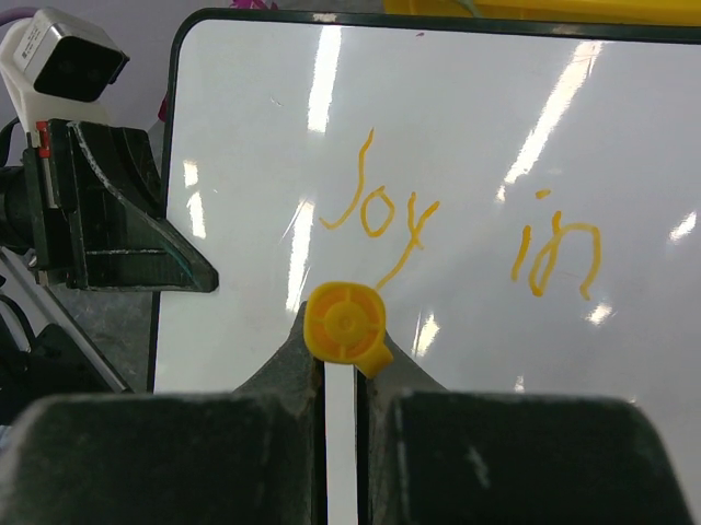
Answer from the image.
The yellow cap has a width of 1.5 centimeters.
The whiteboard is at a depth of 17.3 centimeters.
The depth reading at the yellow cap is 8.0 centimeters.
